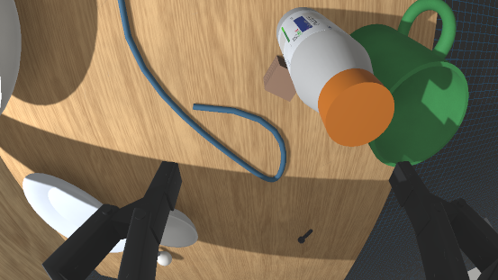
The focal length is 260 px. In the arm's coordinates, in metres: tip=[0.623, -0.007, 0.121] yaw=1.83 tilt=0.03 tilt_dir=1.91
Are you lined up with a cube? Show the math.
Cube: at (279, 80)
Where the gripper would land: (274, 84)
Gap right in the picture ≈ 0.003 m
Gap up in the picture ≈ 0.003 m
Picture right, in the arm's axes = (cos(yaw), sin(yaw)) = (cos(1.83), sin(1.83)) = (-0.256, 0.967)
Picture up, in the arm's axes = (-sin(yaw), cos(yaw)) = (-0.967, -0.256)
Move = gap right * picture right + gap up * picture up = 0.003 * (-0.256, 0.967) + 0.003 * (-0.967, -0.256) = (-0.004, 0.002) m
Target = tip + move = (0.623, -0.007) + (-0.004, 0.002) = (0.619, -0.005) m
Distance to move = sqrt((-0.004)^2 + 0.002^2) = 0.004 m
Lined up (within 0.02 m)? 0.004 < 0.02, so yes
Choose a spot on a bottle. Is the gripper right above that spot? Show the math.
Bottle: at (334, 78)
Where the gripper would land: (274, 84)
Gap right in the picture ≈ 0.013 m
Gap up in the picture ≈ 0.047 m
Picture right, in the arm's axes = (cos(yaw), sin(yaw)) = (cos(1.83), sin(1.83)) = (-0.256, 0.967)
Picture up, in the arm's axes = (-sin(yaw), cos(yaw)) = (-0.967, -0.256)
Move = gap right * picture right + gap up * picture up = 0.013 * (-0.256, 0.967) + 0.047 * (-0.967, -0.256) = (-0.049, 0.001) m
Target = tip + move = (0.623, -0.007) + (-0.049, 0.001) = (0.574, -0.006) m
Distance to move = sqrt((-0.049)^2 + 0.001^2) = 0.049 m
Lined up (within 0.02 m)? 0.049 >= 0.02, so no
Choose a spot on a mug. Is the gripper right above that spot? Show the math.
Mug: at (423, 93)
Where the gripper would land: (274, 84)
Gap right in the picture ≈ 0.131 m
Gap up in the picture ≈ 0.001 m
Picture right, in the arm's axes = (cos(yaw), sin(yaw)) = (cos(1.83), sin(1.83)) = (-0.256, 0.967)
Picture up, in the arm's axes = (-sin(yaw), cos(yaw)) = (-0.967, -0.256)
Move = gap right * picture right + gap up * picture up = 0.131 * (-0.256, 0.967) + 0.001 * (-0.967, -0.256) = (-0.035, 0.126) m
Target = tip + move = (0.623, -0.007) + (-0.035, 0.126) = (0.588, 0.119) m
Distance to move = sqrt((-0.035)^2 + 0.126^2) = 0.131 m
Lined up (within 0.02 m)? 0.131 >= 0.02, so no
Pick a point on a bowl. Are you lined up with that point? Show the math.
Bowl: at (178, 231)
Where the gripper would land: (274, 84)
Gap right in the picture ≈ -0.118 m
Gap up in the picture ≈ -0.240 m
Picture right, in the arm's axes = (cos(yaw), sin(yaw)) = (cos(1.83), sin(1.83)) = (-0.256, 0.967)
Picture up, in the arm's axes = (-sin(yaw), cos(yaw)) = (-0.967, -0.256)
Move = gap right * picture right + gap up * picture up = -0.118 * (-0.256, 0.967) + (-0.240) * (-0.967, -0.256) = (0.262, -0.053) m
Target = tip + move = (0.623, -0.007) + (0.262, -0.053) = (0.885, -0.060) m
Distance to move = sqrt(0.262^2 + (-0.053)^2) = 0.267 m
Lined up (within 0.02 m)? 0.267 >= 0.02, so no
